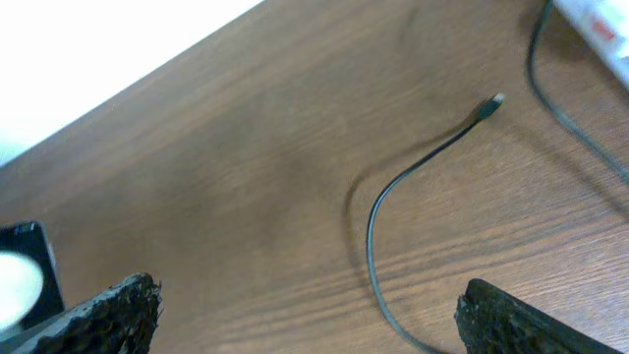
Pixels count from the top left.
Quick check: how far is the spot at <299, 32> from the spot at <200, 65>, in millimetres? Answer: Roughly 160 millimeters.
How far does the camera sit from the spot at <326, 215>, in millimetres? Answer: Roughly 318 millimeters.
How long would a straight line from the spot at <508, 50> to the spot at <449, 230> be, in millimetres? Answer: Roughly 180 millimeters.
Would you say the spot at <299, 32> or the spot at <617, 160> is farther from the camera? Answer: The spot at <299, 32>.
